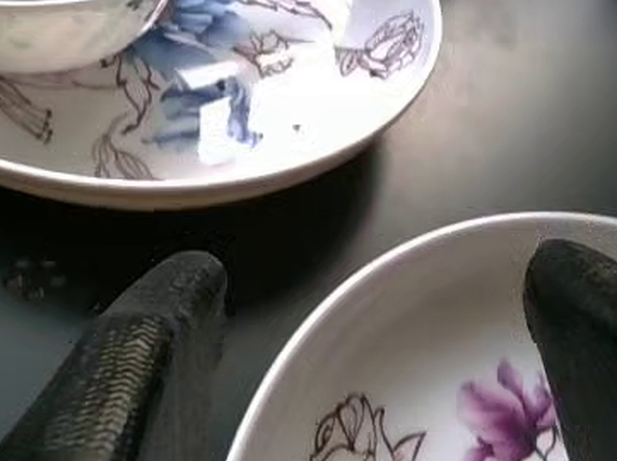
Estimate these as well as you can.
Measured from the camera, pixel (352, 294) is 6 in away.
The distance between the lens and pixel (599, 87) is 12 in.
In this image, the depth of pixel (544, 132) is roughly 11 in.
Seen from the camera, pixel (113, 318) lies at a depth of 3 in.
